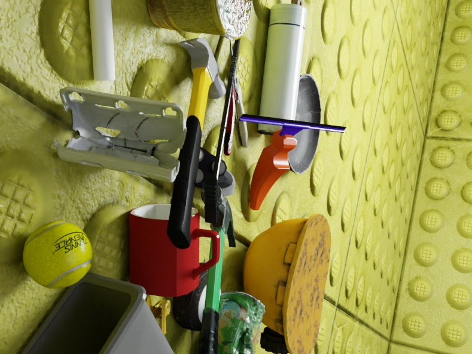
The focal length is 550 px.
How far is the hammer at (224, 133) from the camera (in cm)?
75.4
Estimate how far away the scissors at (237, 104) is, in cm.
87.9
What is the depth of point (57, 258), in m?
0.510
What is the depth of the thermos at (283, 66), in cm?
98.2
